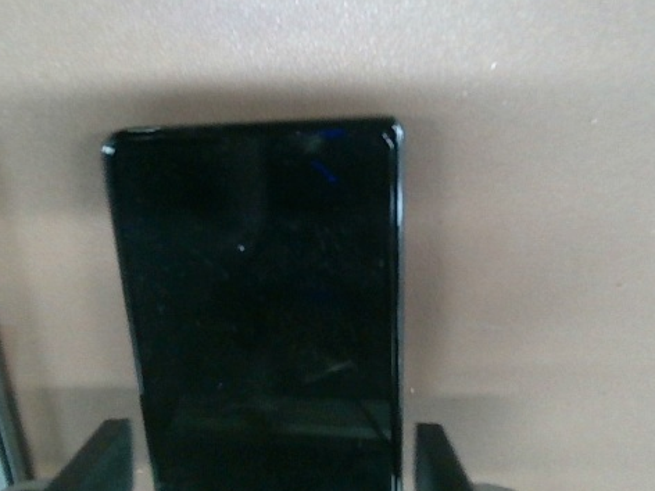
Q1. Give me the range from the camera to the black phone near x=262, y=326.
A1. 13 centimetres

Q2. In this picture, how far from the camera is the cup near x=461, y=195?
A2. cup not visible

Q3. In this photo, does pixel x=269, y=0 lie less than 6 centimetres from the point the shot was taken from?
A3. no

